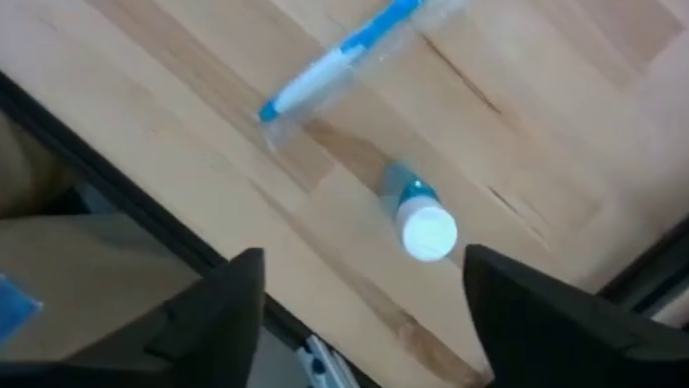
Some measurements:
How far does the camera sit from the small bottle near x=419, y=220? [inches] Looking through the camera, the small bottle near x=419, y=220 is about 6.9 in away.
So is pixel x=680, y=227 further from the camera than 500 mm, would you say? Nope.
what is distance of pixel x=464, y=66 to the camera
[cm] Seen from the camera, pixel x=464, y=66 lies at a depth of 24.9 cm.
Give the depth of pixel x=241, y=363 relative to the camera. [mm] In this image, the depth of pixel x=241, y=363 is roughly 86 mm.
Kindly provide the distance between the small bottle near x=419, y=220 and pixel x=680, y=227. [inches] distance from the small bottle near x=419, y=220 to pixel x=680, y=227 is roughly 7.2 in
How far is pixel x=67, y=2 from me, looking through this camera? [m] The depth of pixel x=67, y=2 is 0.253 m.
